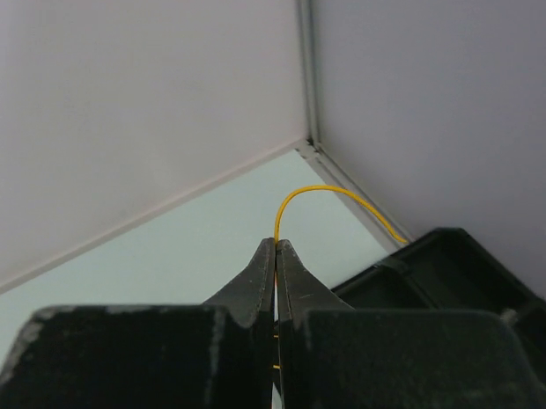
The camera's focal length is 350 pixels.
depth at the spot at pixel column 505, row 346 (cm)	3.1
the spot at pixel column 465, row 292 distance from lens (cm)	54.1
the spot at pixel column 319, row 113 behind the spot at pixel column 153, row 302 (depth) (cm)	15.1
